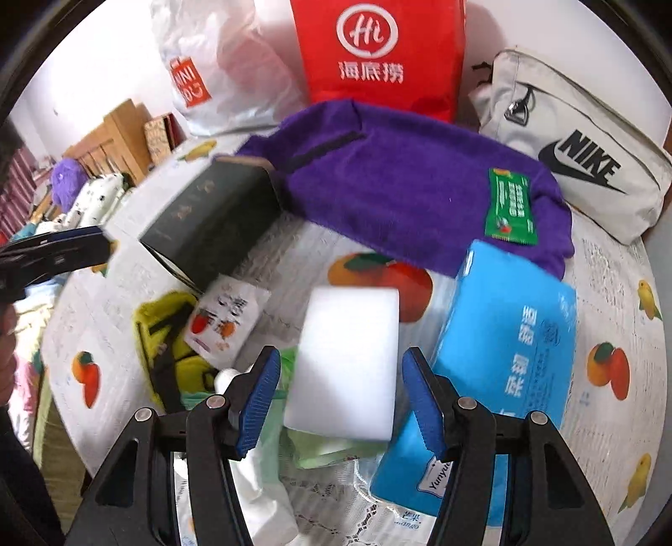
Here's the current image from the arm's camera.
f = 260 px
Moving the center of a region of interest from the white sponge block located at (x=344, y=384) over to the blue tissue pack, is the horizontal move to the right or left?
right
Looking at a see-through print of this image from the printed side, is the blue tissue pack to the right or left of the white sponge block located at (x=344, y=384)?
right
